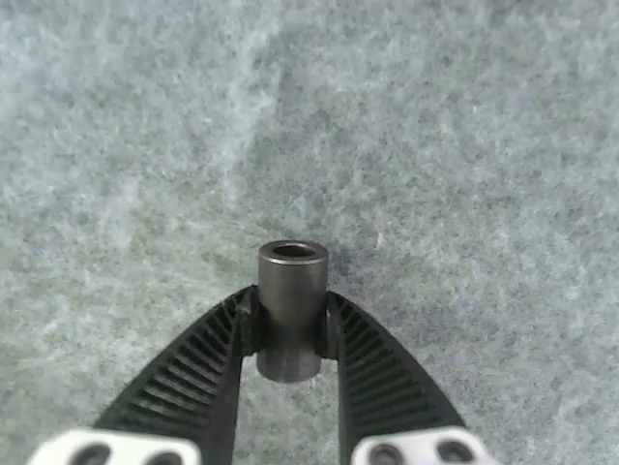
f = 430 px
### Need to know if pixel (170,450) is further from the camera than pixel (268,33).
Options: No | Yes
No

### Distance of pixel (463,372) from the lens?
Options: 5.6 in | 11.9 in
5.6 in

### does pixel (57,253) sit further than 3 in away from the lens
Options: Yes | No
Yes

